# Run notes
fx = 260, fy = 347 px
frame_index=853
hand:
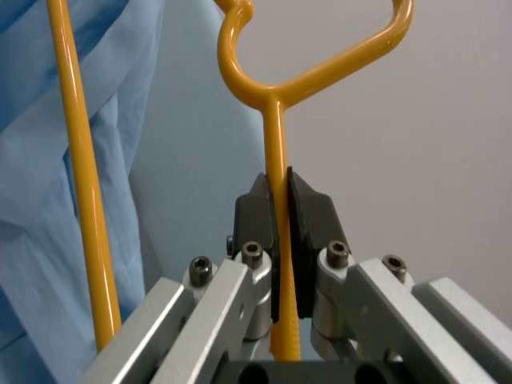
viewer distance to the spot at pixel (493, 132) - 25 inches.
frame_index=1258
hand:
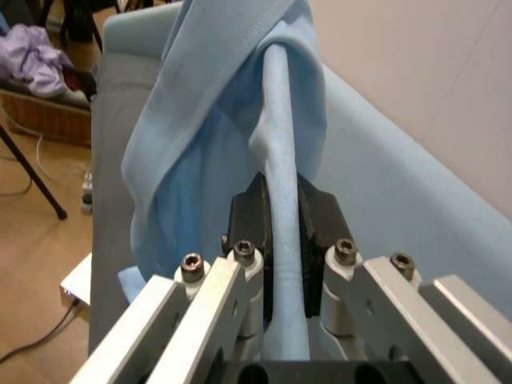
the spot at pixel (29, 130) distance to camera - 49 inches.
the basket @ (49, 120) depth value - 48 inches.
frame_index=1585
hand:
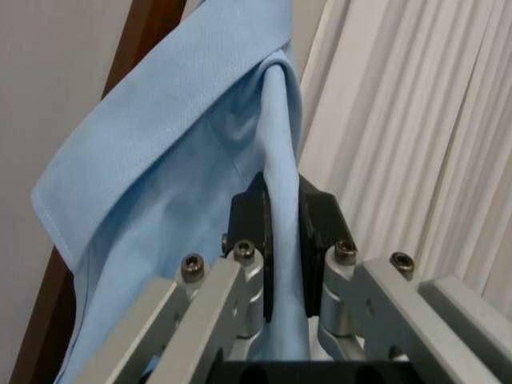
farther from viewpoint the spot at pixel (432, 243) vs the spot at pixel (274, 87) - The spot at pixel (432, 243).
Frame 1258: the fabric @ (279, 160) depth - 5 inches.
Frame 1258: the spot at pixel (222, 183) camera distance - 7 inches.
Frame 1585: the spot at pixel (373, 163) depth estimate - 19 inches.
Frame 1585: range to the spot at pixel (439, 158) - 18 inches.
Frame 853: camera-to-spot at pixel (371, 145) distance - 28 inches.
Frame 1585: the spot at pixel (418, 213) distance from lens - 18 inches.
